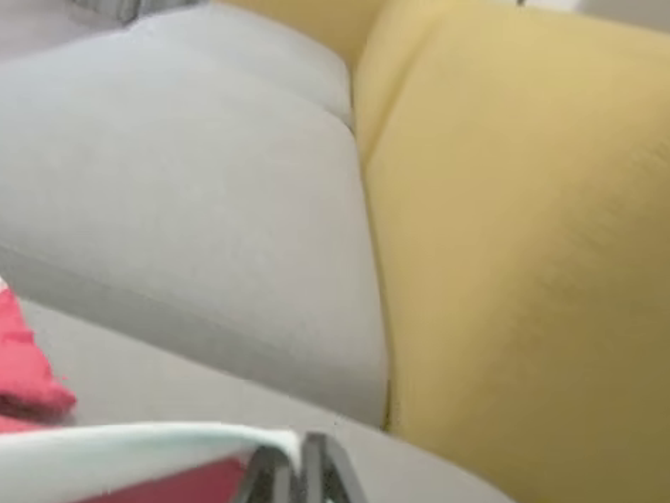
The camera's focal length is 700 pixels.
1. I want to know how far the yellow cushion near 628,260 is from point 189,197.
Around 16.4 inches.
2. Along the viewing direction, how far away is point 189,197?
Around 28.6 inches.
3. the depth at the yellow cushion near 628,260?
Around 20.6 inches.
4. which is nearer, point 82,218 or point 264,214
Point 82,218.
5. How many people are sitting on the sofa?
There are zero people sitting on the sofa.
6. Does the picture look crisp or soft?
Soft and a bit blurry.
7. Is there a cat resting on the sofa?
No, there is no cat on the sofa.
